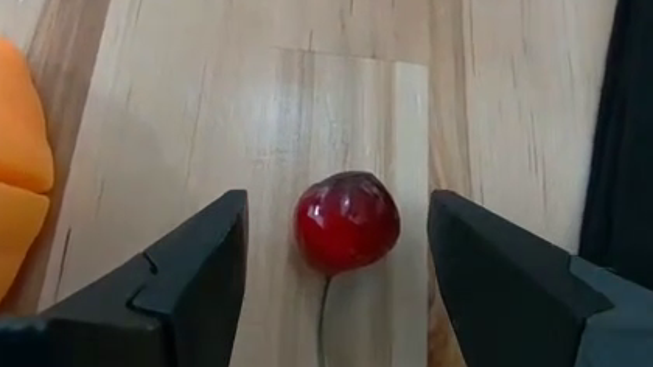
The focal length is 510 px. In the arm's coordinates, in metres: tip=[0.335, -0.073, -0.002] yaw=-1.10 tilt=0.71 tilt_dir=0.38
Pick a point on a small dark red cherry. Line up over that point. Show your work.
Small dark red cherry: pixel (347, 220)
Going straight down, the gripper lands at: (348, 216)
Offset right in the picture ≈ -0.002 m
Offset up in the picture ≈ -0.001 m
Picture right, in the arm's axes = (cos(yaw), sin(yaw)) = (cos(-1.10), sin(-1.10)) = (0.454, -0.891)
Picture up, in the arm's axes = (-sin(yaw), cos(yaw)) = (0.891, 0.454)
Move = offset right · picture right + offset up · picture up = -0.002 · (0.454, -0.891) + (-0.001) · (0.891, 0.454) = (-0.002, 0.001) m
New position = tip + move = (0.335, -0.073) + (-0.002, 0.001) = (0.333, -0.072) m
Length of the move = √((-0.002)² + 0.001²) = 0.002 m
Already lined up (within 0.02 m)? 0.002 < 0.02, so yes
